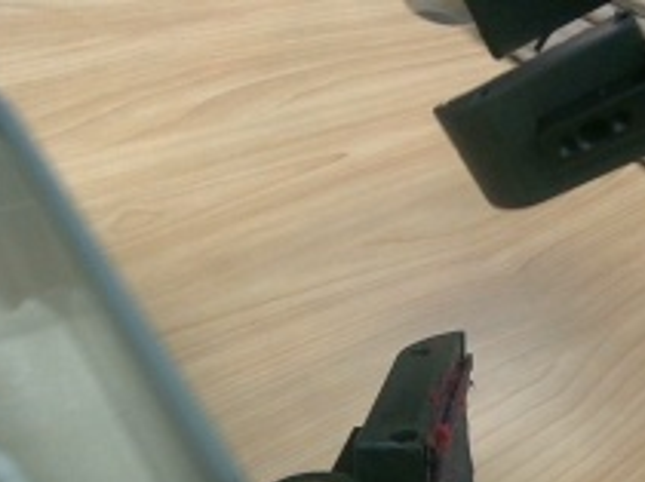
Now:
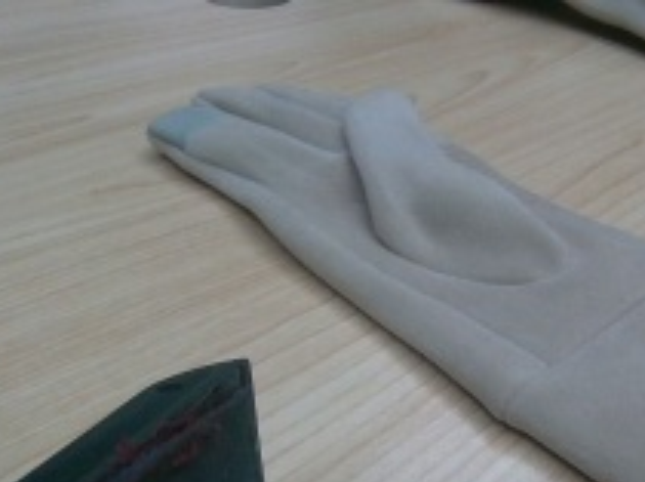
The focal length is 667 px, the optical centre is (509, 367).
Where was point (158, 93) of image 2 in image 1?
[391, 132]
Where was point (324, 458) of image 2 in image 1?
out of view
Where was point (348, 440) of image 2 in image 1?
out of view
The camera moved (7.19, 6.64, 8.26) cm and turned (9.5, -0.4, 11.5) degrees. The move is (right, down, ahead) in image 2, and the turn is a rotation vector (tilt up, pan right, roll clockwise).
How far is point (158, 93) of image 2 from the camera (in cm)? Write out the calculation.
Match in image 1: (391, 132)
Lens distortion: small
Corrected for the turn = (391, 132) rotated by (-9.5, 0.4, -11.5) degrees = (368, 276)
Shift in x = 368 - 158 = 210 px
Pixels from centre = 368 - 509 = -141 px
Depth = (focal length × move right - pixels from centre × move ahead) / shift = (667 × 7.19 - (-141) × 8.26) / 210 = (4795.73 - (-1164.66)) / 210 = 5960.39 / 210 = 28.4 cm
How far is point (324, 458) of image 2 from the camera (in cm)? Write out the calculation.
Match in image 1: out of view, so can't triangulate
Estimated depth ≈ 15.0 cm
